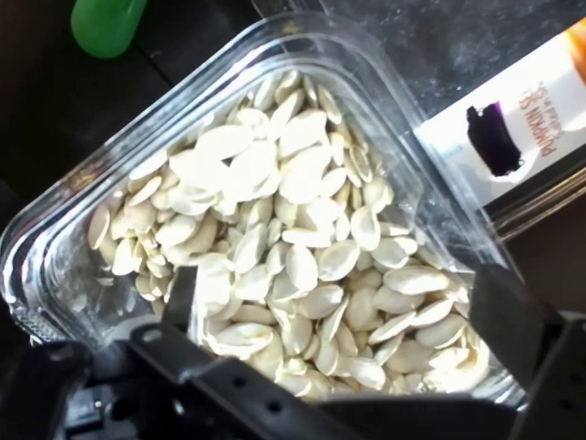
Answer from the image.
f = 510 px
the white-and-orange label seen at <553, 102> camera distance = 9 inches
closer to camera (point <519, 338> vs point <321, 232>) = Point <519, 338>
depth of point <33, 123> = 8 inches
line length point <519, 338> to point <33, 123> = 7 inches
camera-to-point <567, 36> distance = 9 inches
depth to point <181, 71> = 8 inches
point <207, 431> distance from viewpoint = 4 inches
